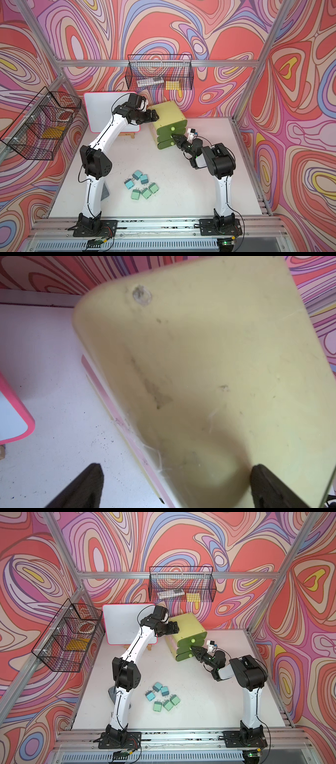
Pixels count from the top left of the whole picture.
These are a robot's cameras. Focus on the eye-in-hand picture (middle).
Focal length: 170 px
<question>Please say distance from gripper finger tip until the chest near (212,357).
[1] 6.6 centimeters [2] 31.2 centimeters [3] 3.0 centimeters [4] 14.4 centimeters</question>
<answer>[1] 6.6 centimeters</answer>
